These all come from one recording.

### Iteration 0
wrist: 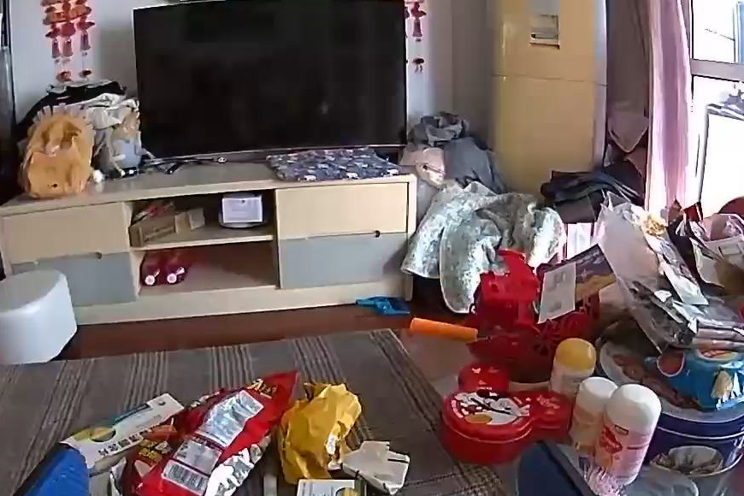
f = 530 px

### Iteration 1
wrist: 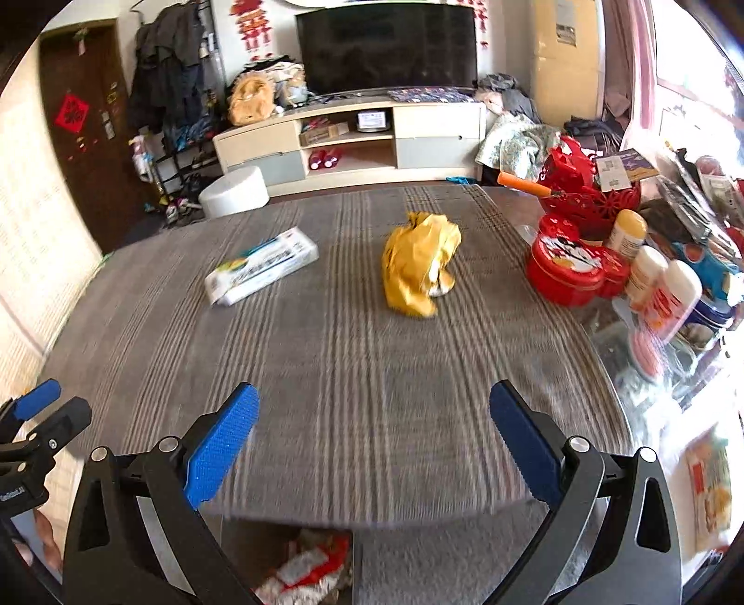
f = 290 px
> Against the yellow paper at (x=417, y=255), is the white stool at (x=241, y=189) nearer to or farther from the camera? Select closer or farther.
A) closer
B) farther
B
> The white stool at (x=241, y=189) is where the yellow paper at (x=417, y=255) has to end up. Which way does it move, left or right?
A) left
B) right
A
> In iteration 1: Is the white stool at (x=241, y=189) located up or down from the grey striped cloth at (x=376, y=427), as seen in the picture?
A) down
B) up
B
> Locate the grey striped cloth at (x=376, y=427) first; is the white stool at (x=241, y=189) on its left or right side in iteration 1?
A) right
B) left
B
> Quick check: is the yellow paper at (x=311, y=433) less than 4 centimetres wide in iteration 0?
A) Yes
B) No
B
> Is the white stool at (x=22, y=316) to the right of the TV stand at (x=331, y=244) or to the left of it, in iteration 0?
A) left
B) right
A
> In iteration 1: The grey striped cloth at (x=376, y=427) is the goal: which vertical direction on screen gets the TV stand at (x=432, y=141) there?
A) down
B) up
A
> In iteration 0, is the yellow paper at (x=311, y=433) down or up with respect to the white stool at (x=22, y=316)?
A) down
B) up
A
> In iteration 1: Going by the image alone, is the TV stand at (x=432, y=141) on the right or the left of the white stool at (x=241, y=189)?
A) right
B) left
A
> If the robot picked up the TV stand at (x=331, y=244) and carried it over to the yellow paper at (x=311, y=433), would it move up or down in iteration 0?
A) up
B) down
B
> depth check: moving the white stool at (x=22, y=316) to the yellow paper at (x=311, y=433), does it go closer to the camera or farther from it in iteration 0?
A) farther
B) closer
B
